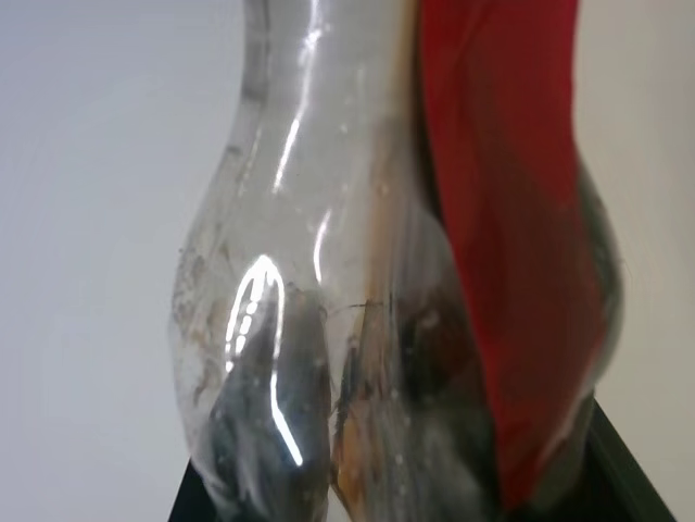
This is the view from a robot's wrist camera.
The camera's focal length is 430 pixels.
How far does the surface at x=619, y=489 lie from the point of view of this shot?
6.4 centimeters.

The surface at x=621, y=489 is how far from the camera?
6.4 centimeters.

